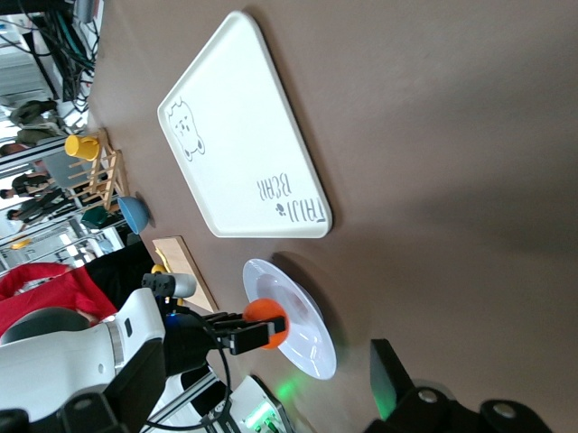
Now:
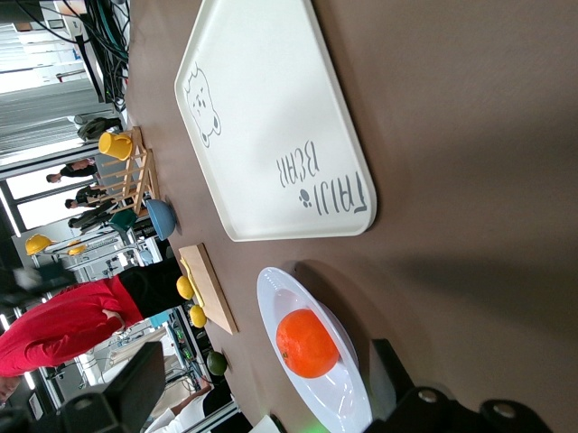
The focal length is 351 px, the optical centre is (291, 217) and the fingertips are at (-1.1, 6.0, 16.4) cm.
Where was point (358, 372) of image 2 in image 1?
[325, 327]
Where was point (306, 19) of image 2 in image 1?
[276, 90]
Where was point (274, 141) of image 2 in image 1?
[254, 168]
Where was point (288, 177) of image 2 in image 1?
[267, 194]
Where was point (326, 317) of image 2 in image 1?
[301, 293]
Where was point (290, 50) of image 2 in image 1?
[266, 110]
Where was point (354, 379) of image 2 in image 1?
[322, 332]
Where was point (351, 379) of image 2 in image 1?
[319, 332]
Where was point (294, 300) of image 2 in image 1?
[274, 281]
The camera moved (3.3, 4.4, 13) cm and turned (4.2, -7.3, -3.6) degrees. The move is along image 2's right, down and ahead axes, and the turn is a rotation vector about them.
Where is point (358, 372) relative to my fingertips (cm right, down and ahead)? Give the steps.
Same point in image 1: (325, 327)
Lens distortion: small, but the parallax is too slight for a reliable depth
Depth by eye ≈ 31.4 cm
Right of the camera = (x - centre x) × depth / focal length = (358 - 291) × 31.4 / 351 = 6.0 cm
Down from the camera = (y - centre y) × depth / focal length = (372 - 217) × 31.4 / 351 = 13.9 cm
Offset = (right, down, depth) - fingertips = (6.0, 13.9, 31.4) - (-1.1, 6.0, 16.4) = (7.1, 7.9, 15.0) cm
Would the fingertips close on that exact spot? no
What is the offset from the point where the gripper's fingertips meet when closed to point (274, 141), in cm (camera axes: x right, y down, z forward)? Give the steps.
Same point in image 1: (254, 168)
Lens distortion: small
Corrected for the turn = (254, 168) rotated by (-4.2, 7.3, 3.6) degrees = (301, 193)
Parallax in y = 193 - 141 = 52 px
Pixels from centre = 193 - 217 = -24 px
Depth = (focal length × move down - pixels from centre × move ahead) / parallax = (351 × 4.4 - (-24) × 13) / 52 = (1544.4 - (-312)) / 52 = 1856.4 / 52 = 35.7 cm
Right of the camera = (x - centre x) × depth / focal length = (274 - 291) × 35.7 / 351 = -1.7 cm
Down from the camera = (y - centre y) × depth / focal length = (141 - 217) × 35.7 / 351 = -7.7 cm
Offset = (right, down, depth) - fingertips = (-1.7, -7.7, 35.7) - (-1.1, 6.0, 16.4) = (-0.6, -13.7, 19.3) cm
Would the fingertips close on that exact spot? no
